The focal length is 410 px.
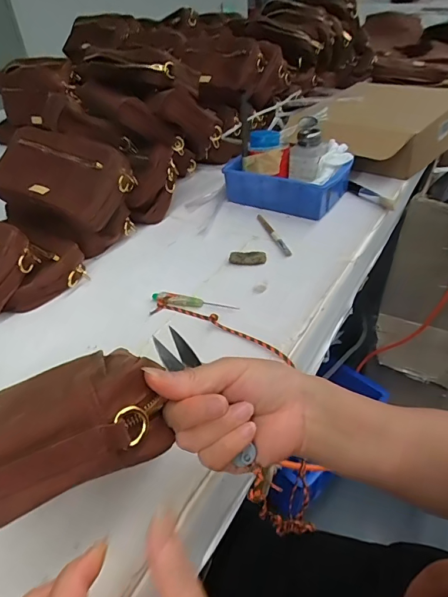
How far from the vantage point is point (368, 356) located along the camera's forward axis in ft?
3.647

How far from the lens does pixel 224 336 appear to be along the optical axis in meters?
0.483

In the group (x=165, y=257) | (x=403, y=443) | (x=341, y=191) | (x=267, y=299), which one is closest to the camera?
(x=403, y=443)

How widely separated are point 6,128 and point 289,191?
2.835 feet

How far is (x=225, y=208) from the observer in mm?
743

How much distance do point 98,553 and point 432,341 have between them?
3.338 feet

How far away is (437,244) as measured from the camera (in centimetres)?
87.8

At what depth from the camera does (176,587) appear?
194mm

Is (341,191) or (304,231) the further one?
(341,191)

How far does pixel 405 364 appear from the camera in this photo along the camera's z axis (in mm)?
1079

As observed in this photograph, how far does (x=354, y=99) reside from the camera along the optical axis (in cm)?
93.6

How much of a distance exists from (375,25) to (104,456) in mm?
2004

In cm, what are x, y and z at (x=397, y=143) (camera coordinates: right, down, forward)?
(36.6, -32.7, 86.7)

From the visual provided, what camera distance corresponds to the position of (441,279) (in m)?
0.947

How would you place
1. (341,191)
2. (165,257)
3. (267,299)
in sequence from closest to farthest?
(267,299), (165,257), (341,191)

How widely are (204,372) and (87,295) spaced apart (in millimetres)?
346

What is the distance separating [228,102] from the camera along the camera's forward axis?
2.732 feet

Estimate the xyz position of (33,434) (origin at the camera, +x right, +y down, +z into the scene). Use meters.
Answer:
(-0.101, 0.072, 0.218)

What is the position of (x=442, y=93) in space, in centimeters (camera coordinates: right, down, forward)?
(53.4, -50.3, 100.3)

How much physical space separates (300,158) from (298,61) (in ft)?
1.618

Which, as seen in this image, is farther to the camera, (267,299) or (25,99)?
(25,99)

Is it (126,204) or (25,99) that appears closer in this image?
(126,204)

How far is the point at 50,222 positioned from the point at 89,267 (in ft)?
0.276
